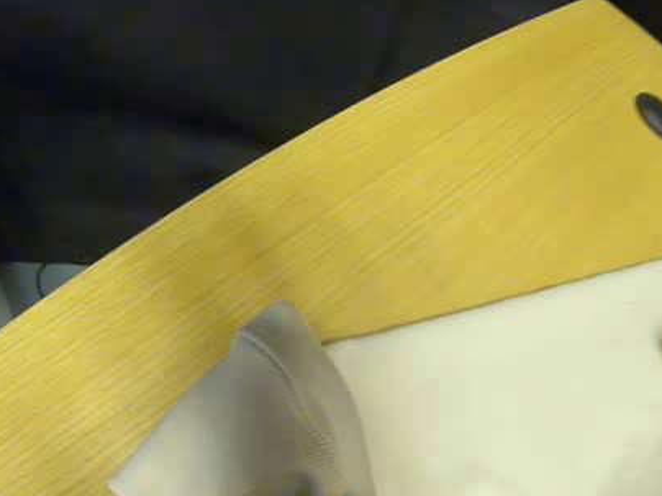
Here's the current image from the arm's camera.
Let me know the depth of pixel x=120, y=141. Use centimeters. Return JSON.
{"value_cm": 80.1}
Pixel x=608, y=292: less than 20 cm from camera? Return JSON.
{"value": false}
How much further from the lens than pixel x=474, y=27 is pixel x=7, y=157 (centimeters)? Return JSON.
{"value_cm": 13.1}
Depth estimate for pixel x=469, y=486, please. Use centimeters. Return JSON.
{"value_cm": 21.6}
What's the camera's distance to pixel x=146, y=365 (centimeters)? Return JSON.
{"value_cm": 22.2}
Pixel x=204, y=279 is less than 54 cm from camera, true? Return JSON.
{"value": true}
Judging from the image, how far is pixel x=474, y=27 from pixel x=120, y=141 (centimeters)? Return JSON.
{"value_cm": 57.8}
